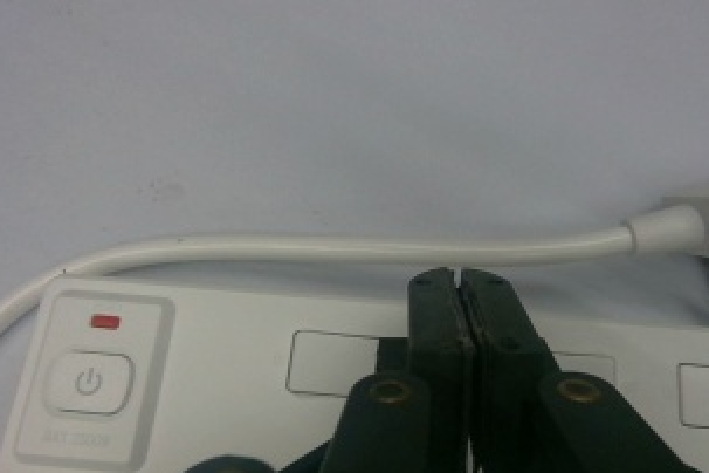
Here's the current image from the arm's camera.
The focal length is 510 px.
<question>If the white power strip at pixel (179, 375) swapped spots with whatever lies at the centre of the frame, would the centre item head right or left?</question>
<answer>Left</answer>
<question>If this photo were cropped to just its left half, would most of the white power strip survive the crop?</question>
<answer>Yes</answer>
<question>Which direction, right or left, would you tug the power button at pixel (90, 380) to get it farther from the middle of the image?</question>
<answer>Left</answer>
